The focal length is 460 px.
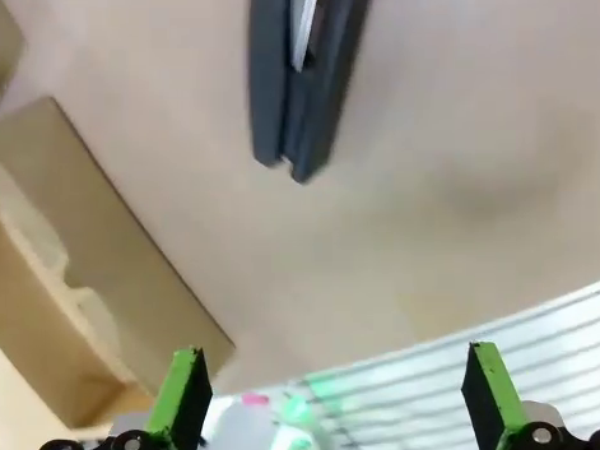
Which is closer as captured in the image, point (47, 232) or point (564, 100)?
point (564, 100)

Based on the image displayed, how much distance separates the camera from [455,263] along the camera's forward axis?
250 millimetres

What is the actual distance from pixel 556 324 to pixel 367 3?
13.74 inches

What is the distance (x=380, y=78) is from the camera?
0.22 meters

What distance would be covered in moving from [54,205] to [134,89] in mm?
91

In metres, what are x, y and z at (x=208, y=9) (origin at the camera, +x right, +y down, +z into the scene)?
(-0.050, -0.118, 0.233)

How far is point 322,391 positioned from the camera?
1.786ft

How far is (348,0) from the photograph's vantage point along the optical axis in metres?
0.19

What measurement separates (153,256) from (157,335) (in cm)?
5.9

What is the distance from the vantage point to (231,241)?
0.30 metres

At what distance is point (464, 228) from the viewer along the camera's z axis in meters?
0.24

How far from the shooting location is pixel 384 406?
518 mm

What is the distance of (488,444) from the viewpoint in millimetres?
101

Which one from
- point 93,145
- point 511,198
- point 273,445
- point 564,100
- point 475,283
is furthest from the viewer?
point 273,445

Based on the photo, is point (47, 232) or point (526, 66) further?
point (47, 232)

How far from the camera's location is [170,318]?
0.31m

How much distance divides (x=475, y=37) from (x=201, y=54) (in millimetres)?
146

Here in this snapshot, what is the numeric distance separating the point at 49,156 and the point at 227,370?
0.710 feet

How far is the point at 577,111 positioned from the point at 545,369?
32.6 cm

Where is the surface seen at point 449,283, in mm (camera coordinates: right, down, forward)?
(86, 33, 258)

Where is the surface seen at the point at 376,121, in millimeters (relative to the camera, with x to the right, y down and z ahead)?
(39, -53, 231)

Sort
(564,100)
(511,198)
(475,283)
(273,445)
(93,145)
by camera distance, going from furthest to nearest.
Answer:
(273,445)
(93,145)
(475,283)
(511,198)
(564,100)

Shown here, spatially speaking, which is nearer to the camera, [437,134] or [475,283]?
[437,134]
